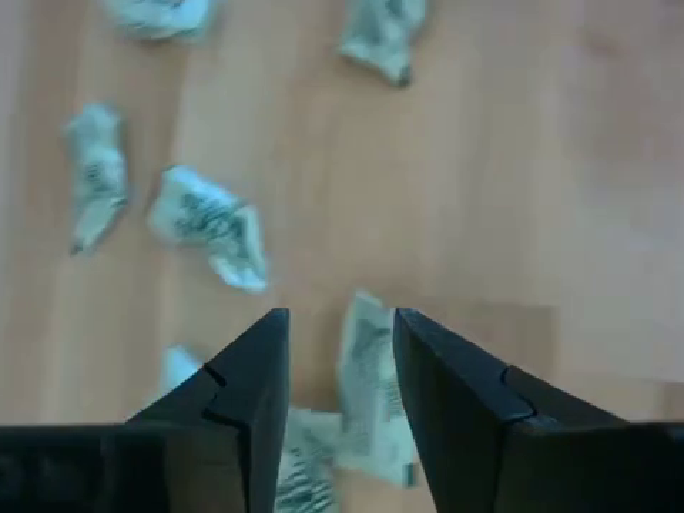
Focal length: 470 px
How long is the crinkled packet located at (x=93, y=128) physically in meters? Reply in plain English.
Somewhere around 0.048 m.
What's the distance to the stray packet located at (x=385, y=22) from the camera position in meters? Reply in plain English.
About 0.151 m from the camera.
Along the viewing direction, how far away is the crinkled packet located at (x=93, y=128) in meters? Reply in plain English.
Its depth is about 0.166 m.
